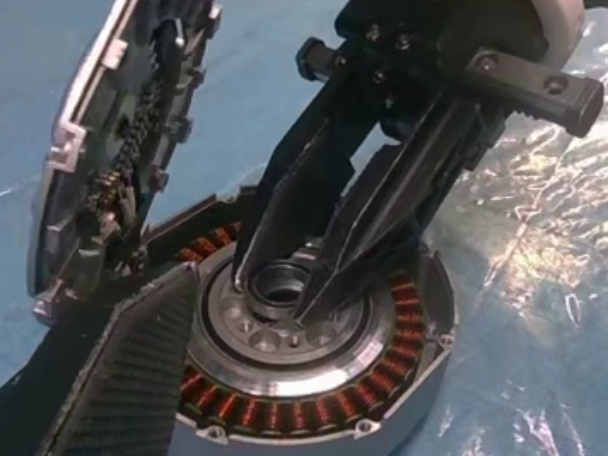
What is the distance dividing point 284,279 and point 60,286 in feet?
0.224

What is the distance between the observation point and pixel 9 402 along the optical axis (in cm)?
6.9

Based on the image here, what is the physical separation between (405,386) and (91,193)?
9.1cm

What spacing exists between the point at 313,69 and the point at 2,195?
0.440ft

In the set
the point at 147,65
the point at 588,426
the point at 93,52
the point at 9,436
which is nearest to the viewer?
the point at 9,436

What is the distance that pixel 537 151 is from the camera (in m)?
0.299

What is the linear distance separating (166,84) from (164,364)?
0.087 metres

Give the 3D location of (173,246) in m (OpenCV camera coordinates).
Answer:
(-0.038, 0.006, 0.199)

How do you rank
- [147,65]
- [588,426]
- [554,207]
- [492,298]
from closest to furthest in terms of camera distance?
[147,65] → [588,426] → [492,298] → [554,207]

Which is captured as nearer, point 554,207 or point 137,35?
point 137,35

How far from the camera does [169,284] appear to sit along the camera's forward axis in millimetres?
93

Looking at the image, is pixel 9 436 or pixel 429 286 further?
pixel 429 286

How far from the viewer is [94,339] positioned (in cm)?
7.4

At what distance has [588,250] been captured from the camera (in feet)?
0.827

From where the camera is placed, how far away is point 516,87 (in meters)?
0.166

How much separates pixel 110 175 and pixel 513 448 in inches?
5.18

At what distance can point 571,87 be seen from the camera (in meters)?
0.159

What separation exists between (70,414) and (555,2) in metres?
0.164

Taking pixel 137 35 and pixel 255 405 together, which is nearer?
pixel 137 35

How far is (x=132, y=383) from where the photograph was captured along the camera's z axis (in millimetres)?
79

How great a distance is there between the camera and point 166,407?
0.296 feet

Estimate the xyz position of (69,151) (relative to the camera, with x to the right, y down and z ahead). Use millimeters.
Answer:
(-39, -13, 116)

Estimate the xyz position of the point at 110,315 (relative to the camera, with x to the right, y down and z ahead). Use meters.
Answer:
(-0.022, 0.010, 0.079)
